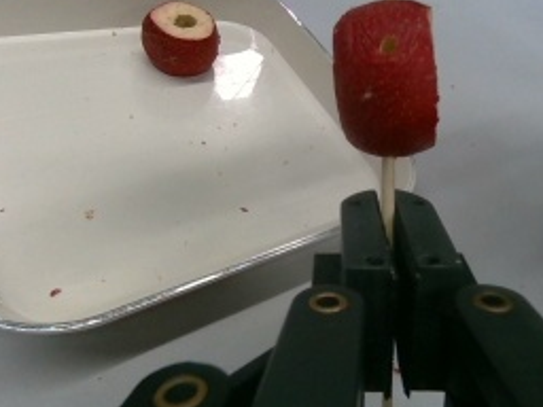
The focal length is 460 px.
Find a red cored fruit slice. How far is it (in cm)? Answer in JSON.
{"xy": [181, 34], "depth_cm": 18.4}
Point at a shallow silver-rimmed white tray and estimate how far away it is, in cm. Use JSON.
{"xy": [121, 181], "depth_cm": 15.7}
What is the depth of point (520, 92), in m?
0.277
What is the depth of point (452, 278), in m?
0.071
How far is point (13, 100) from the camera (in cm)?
16.5
